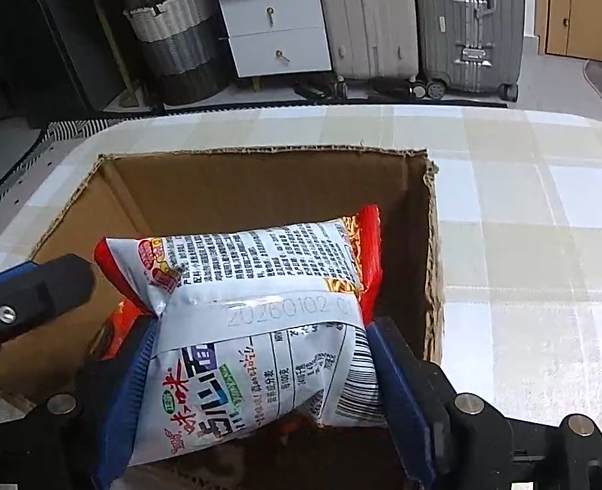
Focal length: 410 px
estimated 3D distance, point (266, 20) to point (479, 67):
29.9 inches.
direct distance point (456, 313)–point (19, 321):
9.1 inches.
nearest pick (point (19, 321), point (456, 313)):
Point (19, 321).
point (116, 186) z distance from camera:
9.3 inches.
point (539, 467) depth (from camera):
2.7 inches.
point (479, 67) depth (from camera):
48.1 inches.
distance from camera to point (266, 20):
49.4 inches.
